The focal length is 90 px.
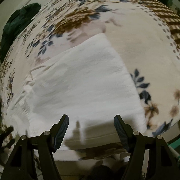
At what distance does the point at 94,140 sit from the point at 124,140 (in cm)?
10.7

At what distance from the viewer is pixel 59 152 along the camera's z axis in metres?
0.214

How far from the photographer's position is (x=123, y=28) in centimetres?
17.6

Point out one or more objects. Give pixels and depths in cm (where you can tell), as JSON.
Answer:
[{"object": "floral blanket", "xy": [140, 45], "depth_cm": 16.3}, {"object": "dark green garment", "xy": [17, 27]}]

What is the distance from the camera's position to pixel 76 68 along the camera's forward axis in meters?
0.177

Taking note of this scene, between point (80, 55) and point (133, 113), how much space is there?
15.5 centimetres

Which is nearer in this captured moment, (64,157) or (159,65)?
(159,65)

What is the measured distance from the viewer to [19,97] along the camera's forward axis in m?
0.262

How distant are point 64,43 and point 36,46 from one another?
17.6 cm

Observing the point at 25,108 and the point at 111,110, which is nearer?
the point at 111,110

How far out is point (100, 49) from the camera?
167 mm

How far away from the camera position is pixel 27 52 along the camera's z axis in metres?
0.314

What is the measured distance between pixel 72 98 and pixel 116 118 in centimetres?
11.2

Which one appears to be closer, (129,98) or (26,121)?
(129,98)

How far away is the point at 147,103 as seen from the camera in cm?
15.1

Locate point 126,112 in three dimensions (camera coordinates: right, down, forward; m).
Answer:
(0.067, 0.040, 0.144)

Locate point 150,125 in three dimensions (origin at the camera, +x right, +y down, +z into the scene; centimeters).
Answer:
(13.3, 7.6, 13.9)

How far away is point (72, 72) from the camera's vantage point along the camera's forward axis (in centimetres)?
18.0
